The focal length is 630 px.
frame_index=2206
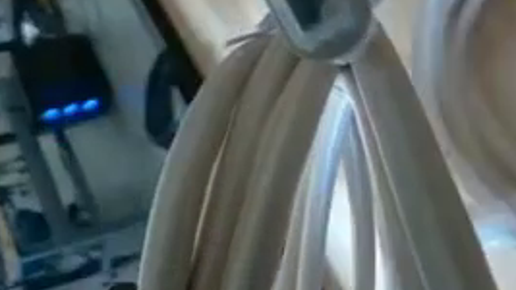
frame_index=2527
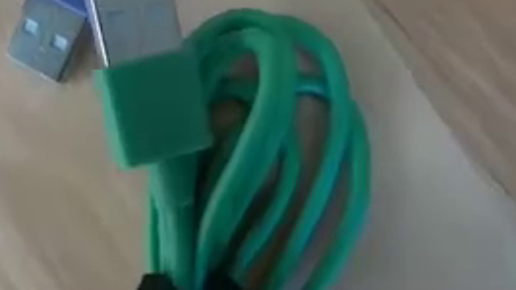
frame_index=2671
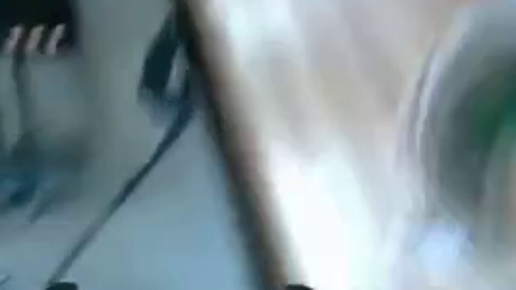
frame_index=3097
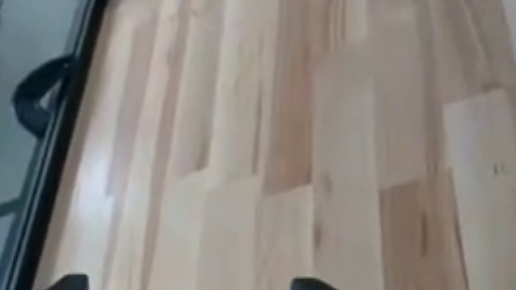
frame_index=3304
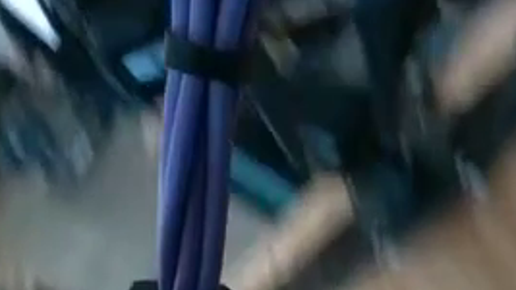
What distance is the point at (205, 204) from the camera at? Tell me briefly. Somewhere near 0.09 m.
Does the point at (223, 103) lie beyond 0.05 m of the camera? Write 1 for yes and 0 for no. 1
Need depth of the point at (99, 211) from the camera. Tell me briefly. It's roughly 4.00 m from the lens.
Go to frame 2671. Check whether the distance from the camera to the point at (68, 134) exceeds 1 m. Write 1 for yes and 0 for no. 1
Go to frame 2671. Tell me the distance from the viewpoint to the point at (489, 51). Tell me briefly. Depth: 0.35 m.
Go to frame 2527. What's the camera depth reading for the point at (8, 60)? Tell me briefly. Around 0.09 m.
